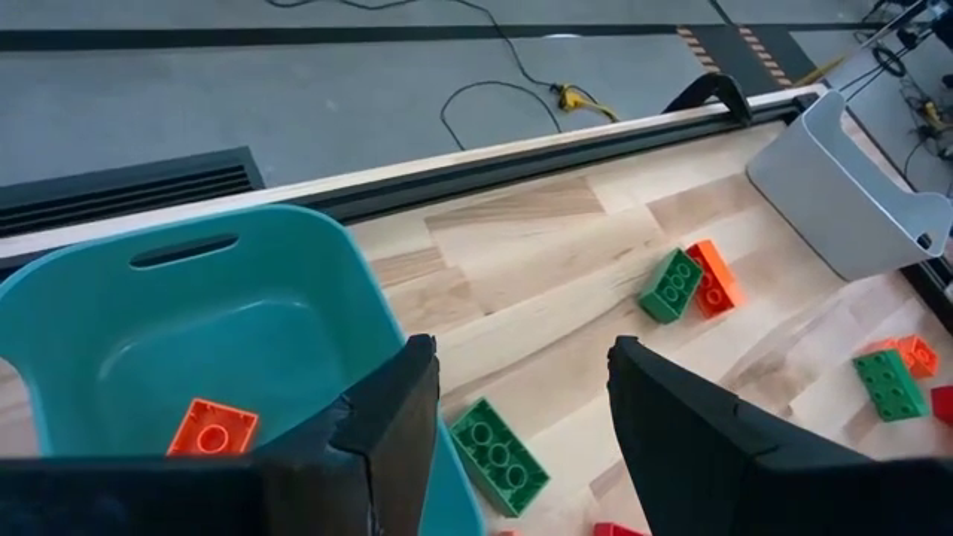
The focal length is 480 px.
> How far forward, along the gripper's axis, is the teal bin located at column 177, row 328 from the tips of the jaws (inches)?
Approx. 5.6 inches.
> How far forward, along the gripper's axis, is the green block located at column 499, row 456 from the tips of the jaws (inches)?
Approx. 5.4 inches.
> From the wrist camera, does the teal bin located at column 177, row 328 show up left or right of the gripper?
Hmm, left.
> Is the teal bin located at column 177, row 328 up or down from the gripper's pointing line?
It's down in the gripper's frame.
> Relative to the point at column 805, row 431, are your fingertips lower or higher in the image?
The fingertips are higher in the image.
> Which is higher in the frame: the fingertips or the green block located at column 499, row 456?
The fingertips are higher in the frame.
